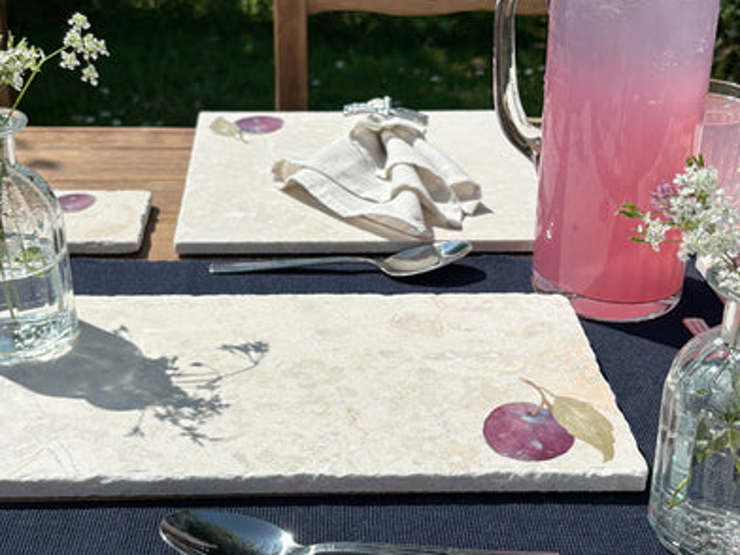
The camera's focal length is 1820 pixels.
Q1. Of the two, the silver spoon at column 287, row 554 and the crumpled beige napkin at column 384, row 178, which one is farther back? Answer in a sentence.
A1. I'd go with the crumpled beige napkin.

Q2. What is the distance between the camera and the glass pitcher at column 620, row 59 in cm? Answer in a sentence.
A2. It's about 95.1 centimetres away.

